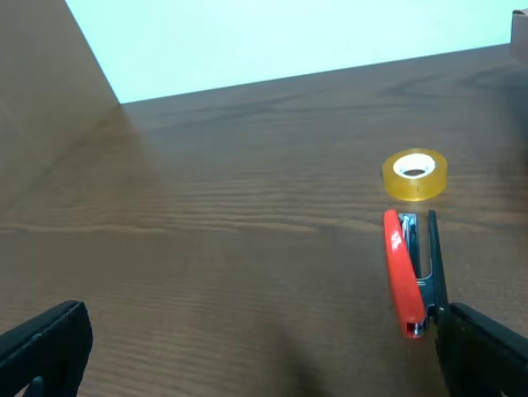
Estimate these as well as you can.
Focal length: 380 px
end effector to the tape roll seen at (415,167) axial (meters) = 0.25
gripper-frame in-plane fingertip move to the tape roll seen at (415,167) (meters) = right 0.14, down 0.06
